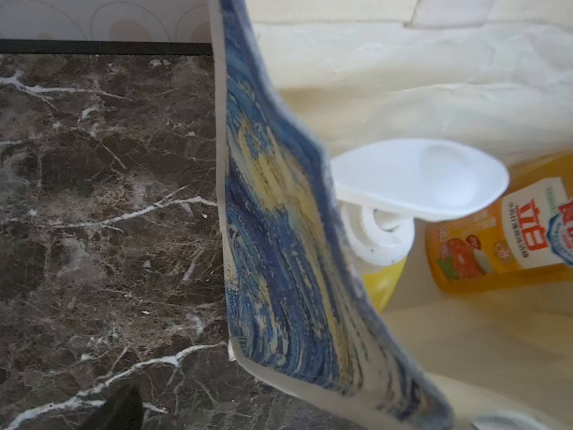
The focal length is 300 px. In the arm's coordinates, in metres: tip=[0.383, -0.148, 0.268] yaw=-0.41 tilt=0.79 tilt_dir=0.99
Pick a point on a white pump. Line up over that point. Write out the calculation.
White pump: pixel (400, 180)
Spot straight below the gripper: (238, 351)
Gap right in the image: about 0.030 m
Gap up in the image: about 0.058 m
Image right, in the arm's axes = (cos(yaw), sin(yaw)) = (cos(-0.41), sin(-0.41)) = (0.917, -0.399)
Image up, in the arm's axes = (-sin(yaw), cos(yaw)) = (0.399, 0.917)
Move = gap right * image right + gap up * image up = 0.030 * (0.917, -0.399) + 0.058 * (0.399, 0.917) = (0.051, 0.041) m
New position = tip + move = (0.383, -0.148) + (0.051, 0.041) = (0.434, -0.107) m
Distance to move = sqrt(0.051^2 + 0.041^2) = 0.065 m
Already lined up (within 0.02 m)? 0.065 >= 0.02, so no
